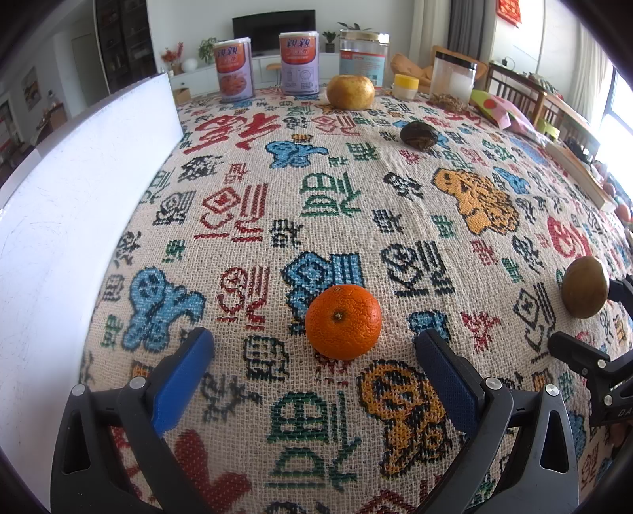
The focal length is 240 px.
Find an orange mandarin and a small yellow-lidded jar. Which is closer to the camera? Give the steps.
Orange mandarin: at (343, 321), depth ~ 9.3 cm
Small yellow-lidded jar: at (406, 86), depth ~ 33.1 cm
Comparison: 9.3 < 33.1
Closer: orange mandarin
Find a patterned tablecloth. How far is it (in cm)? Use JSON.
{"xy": [317, 198], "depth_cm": 17.4}
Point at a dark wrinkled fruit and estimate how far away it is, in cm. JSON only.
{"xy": [418, 135], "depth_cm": 21.1}
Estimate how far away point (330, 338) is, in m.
0.093
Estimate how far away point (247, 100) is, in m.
0.344
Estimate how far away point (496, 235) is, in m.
0.152
